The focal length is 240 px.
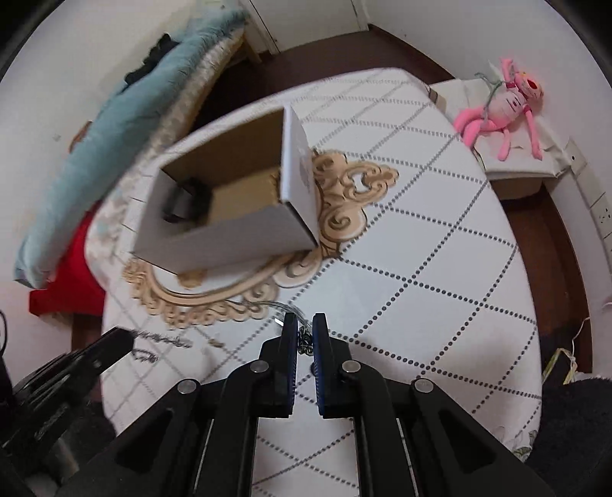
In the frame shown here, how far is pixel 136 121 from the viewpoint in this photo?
40.7 cm

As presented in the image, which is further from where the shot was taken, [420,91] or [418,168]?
[420,91]

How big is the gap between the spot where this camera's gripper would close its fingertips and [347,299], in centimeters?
5.9

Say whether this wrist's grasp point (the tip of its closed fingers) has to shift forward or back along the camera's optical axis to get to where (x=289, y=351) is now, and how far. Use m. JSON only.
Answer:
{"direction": "back", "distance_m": 0.048}

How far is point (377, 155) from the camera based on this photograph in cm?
21.6

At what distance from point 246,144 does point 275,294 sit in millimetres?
158

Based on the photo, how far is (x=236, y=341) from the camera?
0.644 feet

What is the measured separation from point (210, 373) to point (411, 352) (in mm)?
177

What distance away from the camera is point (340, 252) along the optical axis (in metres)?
0.194

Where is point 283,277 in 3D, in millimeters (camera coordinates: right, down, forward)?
(-18, 16, 203)

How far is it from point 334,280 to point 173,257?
152 mm

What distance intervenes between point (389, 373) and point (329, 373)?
0.104 metres

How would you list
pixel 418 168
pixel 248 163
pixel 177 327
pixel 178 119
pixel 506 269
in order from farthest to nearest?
pixel 178 119
pixel 248 163
pixel 177 327
pixel 418 168
pixel 506 269

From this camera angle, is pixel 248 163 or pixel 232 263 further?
pixel 248 163

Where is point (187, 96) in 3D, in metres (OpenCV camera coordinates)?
(-0.399, -0.556, 0.588)

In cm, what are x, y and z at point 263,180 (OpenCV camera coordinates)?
(-4.6, -8.8, 25.1)

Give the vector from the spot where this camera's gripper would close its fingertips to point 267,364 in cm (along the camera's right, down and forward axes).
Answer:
(-1.3, -0.3, -5.9)

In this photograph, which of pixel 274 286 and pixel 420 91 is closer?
pixel 274 286

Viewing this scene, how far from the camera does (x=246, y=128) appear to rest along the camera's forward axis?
205 millimetres

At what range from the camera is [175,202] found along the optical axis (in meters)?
0.221

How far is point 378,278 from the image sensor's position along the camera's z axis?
0.576ft

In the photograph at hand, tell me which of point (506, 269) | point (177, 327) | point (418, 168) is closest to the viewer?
point (506, 269)

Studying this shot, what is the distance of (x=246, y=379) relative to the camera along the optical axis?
0.207ft

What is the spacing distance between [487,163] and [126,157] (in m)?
0.869

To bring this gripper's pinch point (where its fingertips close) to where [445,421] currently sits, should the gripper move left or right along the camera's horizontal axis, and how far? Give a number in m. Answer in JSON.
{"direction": "right", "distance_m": 0.038}

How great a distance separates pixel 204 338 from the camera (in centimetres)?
20.9

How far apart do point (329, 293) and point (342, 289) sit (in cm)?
1.1
